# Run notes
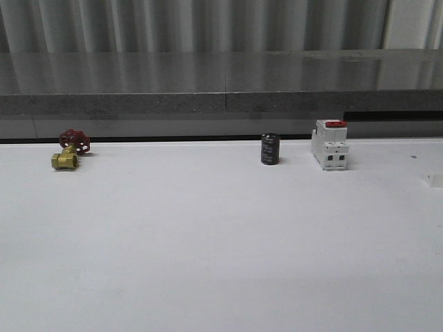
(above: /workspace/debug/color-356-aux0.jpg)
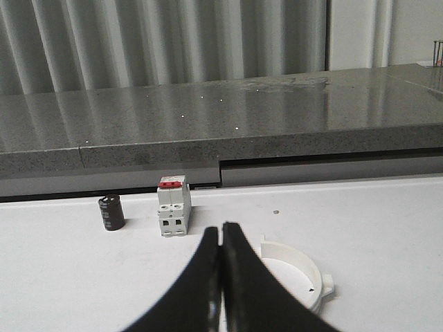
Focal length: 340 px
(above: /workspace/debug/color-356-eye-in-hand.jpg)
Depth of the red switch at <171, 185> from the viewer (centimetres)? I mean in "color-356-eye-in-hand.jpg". 47.4 cm
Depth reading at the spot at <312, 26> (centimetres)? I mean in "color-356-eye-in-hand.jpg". 107.7 cm
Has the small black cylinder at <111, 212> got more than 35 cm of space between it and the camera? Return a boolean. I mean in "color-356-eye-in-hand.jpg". True
